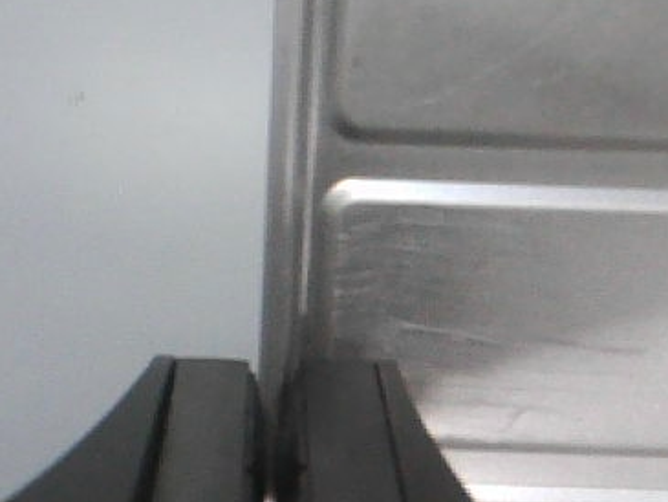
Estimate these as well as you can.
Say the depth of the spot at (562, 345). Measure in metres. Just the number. 0.135
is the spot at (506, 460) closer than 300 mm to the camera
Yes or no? yes
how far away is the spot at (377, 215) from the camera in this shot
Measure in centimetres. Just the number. 12.3
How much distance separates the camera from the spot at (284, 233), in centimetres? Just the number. 12.2
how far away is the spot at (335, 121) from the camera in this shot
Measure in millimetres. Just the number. 120
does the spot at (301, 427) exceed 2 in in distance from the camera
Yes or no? yes
